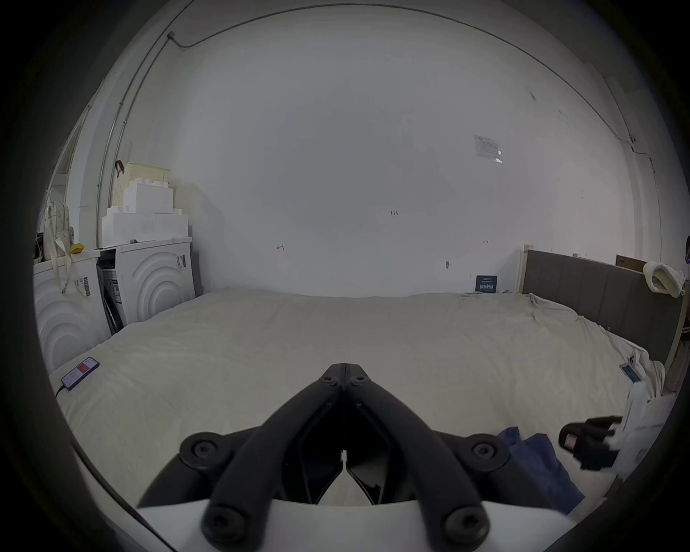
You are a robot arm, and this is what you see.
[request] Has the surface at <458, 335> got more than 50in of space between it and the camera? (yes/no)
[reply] no
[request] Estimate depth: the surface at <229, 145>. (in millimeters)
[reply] 1017mm
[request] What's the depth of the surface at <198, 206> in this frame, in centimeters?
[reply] 110.8cm
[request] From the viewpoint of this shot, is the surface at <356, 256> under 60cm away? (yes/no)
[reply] no
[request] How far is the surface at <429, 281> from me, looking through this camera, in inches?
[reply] 45.0in
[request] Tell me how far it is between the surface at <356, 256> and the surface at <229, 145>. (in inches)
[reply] 44.3in
